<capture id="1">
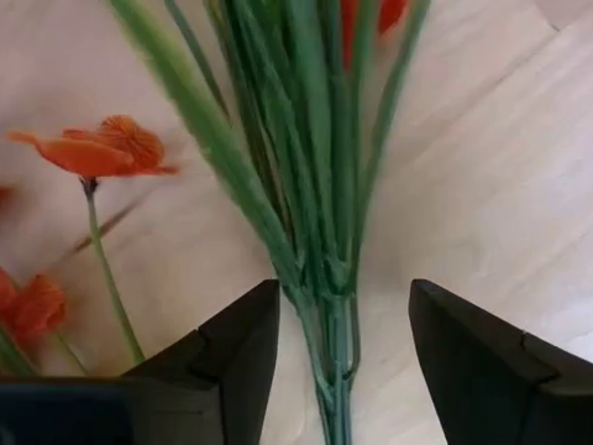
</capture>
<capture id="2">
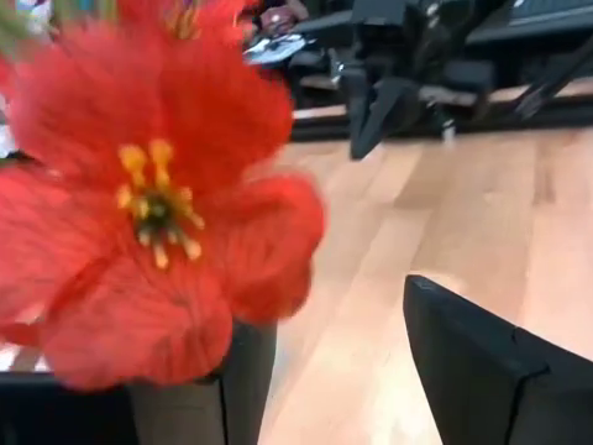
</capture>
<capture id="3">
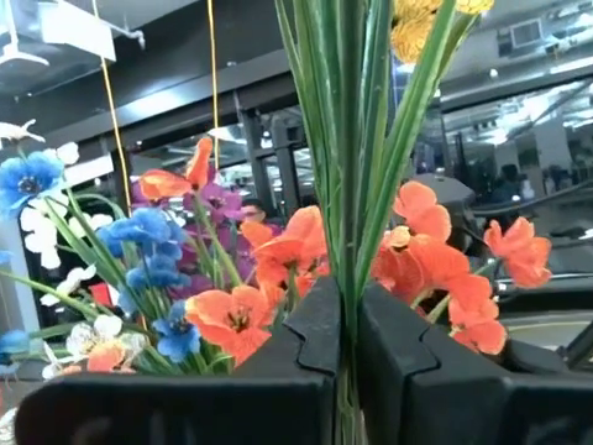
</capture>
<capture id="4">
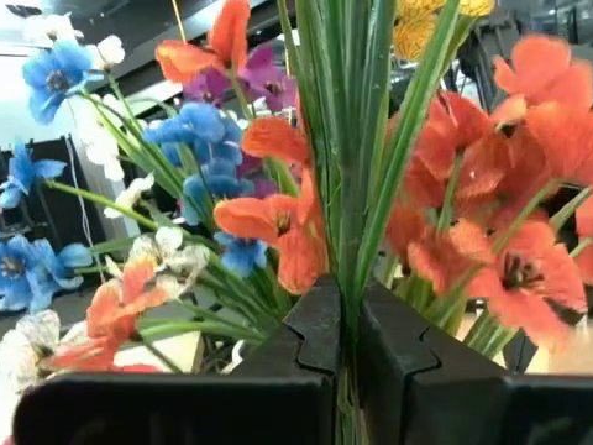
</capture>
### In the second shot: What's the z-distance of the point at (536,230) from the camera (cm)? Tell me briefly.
Roughly 36.8 centimetres.

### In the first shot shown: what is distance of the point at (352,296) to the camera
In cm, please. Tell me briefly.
About 11.4 centimetres from the camera.

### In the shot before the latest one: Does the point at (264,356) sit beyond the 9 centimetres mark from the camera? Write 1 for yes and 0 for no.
0

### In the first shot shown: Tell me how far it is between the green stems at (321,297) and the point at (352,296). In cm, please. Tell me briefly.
0.9 centimetres or so.

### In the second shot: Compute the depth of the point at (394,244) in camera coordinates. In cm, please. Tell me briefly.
Maybe 40.6 centimetres.

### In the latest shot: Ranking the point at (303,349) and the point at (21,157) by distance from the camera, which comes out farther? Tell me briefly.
The point at (21,157) is more distant.

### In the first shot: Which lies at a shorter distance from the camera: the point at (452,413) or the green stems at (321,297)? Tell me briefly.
Pretty sure it's the point at (452,413).

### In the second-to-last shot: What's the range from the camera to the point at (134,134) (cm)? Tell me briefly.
263.3 centimetres or so.

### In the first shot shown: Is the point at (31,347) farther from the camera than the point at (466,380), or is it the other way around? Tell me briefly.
The point at (31,347) lies farther out.

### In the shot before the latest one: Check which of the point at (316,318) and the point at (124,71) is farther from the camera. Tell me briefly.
The farther one is the point at (124,71).

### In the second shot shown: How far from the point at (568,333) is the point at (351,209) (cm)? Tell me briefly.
Roughly 26.2 centimetres.

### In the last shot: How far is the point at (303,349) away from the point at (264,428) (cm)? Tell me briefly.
It's about 3.0 centimetres.

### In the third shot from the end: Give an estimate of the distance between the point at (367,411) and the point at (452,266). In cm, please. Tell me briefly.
The distance is about 15.8 centimetres.

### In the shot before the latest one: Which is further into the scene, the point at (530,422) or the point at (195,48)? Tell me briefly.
The point at (195,48), it's more distant.

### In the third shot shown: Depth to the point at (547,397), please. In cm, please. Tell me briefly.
3.4 centimetres from the camera.

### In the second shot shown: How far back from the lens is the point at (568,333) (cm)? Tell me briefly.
27.2 centimetres.

